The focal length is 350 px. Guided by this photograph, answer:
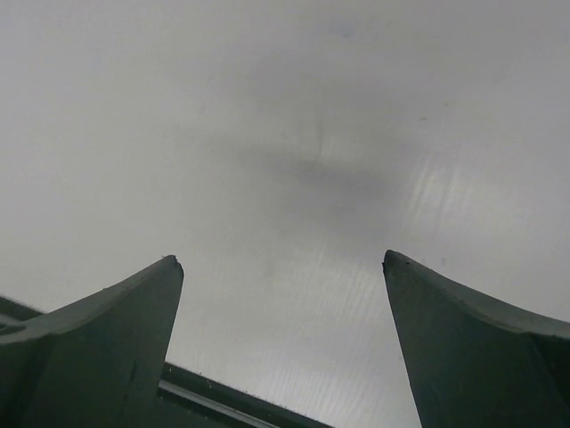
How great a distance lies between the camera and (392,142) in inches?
9.61

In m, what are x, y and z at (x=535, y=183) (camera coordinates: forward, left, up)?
(0.230, -0.167, 0.024)

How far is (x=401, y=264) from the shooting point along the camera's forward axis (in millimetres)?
127

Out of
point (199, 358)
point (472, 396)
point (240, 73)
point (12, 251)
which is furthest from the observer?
point (12, 251)

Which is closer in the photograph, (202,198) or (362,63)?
(362,63)

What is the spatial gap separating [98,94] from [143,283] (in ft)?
0.794

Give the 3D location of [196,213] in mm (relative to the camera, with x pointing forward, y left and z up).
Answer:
(287, 74, 4)

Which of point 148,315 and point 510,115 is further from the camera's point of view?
point 510,115

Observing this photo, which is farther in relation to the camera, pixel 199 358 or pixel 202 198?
pixel 199 358

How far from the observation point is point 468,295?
0.094 metres

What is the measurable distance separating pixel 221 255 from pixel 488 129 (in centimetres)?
21.7

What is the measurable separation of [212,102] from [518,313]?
24.4cm

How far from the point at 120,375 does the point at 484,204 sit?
0.239 metres

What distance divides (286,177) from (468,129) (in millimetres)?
130

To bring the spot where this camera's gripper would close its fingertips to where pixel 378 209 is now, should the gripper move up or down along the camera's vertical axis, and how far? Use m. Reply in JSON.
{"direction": "up", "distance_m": 0.025}

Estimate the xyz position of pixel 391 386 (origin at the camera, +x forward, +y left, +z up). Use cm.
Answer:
(27.9, -8.5, -13.5)

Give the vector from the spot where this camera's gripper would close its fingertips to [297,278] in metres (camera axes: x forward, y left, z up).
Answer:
(0.129, -0.010, -0.030)

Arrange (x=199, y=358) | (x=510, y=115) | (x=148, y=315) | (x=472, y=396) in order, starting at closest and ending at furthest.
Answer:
(x=472, y=396) → (x=148, y=315) → (x=510, y=115) → (x=199, y=358)

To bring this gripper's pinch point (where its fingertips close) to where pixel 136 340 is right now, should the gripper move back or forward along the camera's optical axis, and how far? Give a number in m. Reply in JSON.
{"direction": "back", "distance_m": 0.045}

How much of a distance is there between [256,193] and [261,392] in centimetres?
17.7

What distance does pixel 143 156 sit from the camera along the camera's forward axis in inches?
11.33

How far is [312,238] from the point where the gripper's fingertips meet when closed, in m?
0.122

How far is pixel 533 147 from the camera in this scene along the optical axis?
0.741ft

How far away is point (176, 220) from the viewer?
0.292 m

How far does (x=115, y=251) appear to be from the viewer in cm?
31.2

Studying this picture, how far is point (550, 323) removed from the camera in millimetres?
72

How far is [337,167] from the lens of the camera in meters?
0.256
